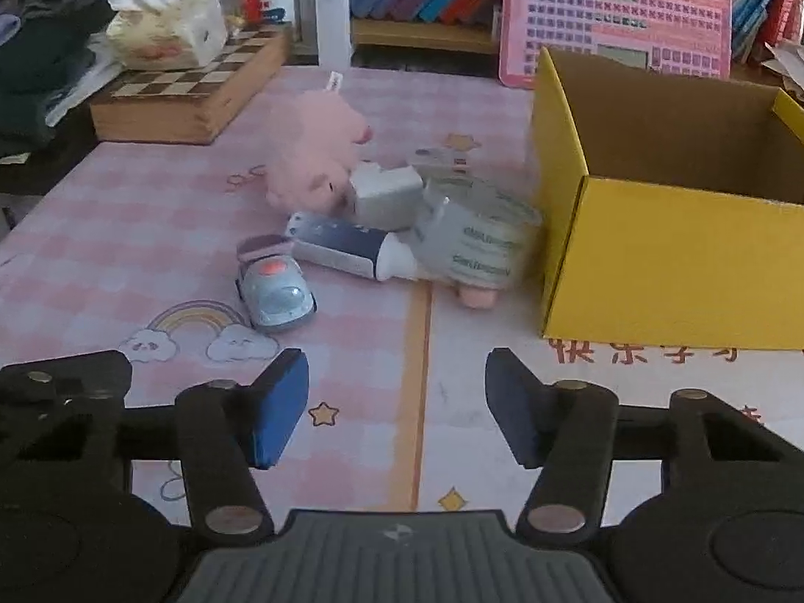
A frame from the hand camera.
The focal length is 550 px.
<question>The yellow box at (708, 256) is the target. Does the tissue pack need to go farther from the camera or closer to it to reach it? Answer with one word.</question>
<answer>Closer</answer>
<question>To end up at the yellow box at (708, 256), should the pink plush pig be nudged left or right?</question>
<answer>Right</answer>
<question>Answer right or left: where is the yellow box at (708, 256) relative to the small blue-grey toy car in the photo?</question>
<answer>Right</answer>
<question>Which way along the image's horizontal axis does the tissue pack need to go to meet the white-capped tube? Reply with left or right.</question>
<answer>Right</answer>
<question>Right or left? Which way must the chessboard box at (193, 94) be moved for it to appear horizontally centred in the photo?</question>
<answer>Right</answer>
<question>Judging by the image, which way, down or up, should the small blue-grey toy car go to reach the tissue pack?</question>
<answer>Up</answer>
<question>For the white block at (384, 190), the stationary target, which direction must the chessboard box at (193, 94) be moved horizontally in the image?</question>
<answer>Right</answer>
